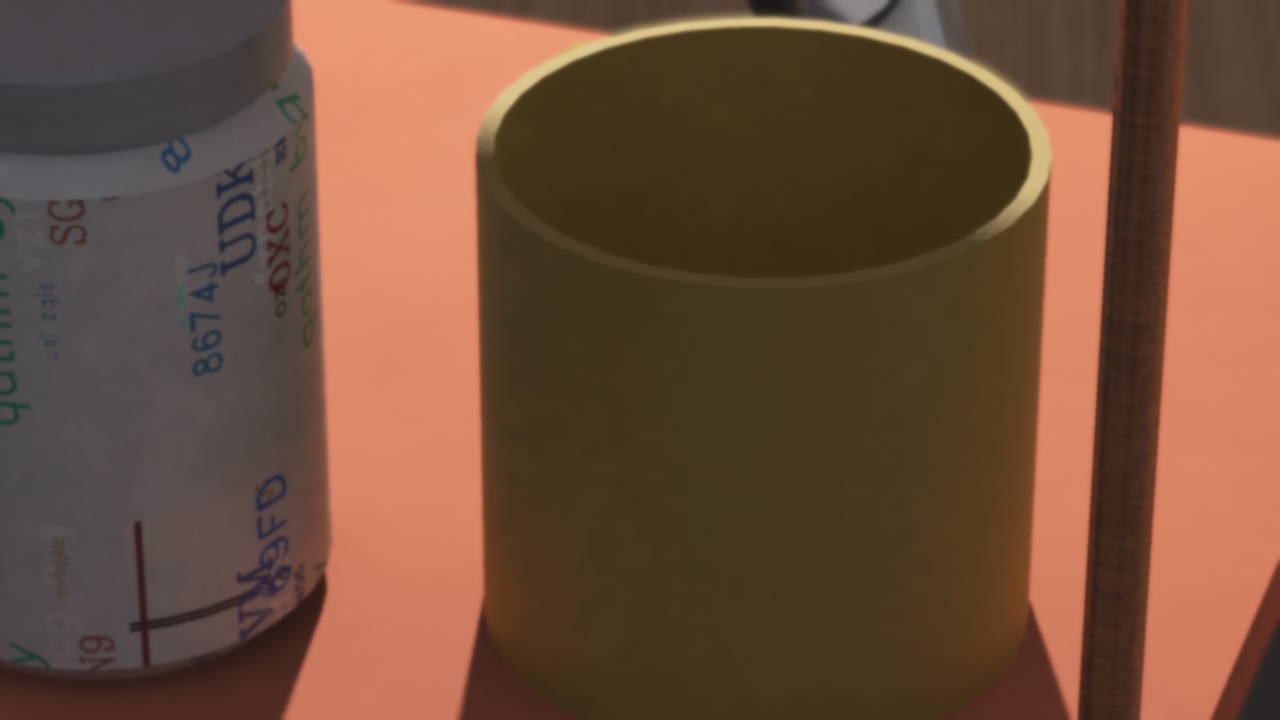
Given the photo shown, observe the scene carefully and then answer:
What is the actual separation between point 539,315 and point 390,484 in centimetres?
10.1

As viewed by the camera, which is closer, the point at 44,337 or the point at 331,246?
the point at 44,337

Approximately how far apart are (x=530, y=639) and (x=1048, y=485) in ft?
0.36

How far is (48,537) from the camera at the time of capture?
2.430 feet

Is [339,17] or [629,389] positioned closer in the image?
[629,389]

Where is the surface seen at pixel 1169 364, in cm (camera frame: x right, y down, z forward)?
(9.6, 0.1, 84.9)

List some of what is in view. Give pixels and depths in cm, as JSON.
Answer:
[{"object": "mug", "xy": [759, 412], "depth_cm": 71.1}]

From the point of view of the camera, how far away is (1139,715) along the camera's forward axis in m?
0.66

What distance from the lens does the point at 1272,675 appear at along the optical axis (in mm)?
1332

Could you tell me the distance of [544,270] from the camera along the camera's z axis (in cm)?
71.6

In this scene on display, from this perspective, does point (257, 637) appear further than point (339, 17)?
No

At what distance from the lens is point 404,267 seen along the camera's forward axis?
0.88 m

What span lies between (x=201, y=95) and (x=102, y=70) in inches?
0.66

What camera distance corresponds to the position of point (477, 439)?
2.711 ft

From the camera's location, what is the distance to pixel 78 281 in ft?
2.35

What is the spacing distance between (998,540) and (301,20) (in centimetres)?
27.6

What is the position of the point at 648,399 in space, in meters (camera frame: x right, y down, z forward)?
(0.001, 0.006, 0.714)

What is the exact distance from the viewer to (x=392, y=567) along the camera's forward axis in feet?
2.59
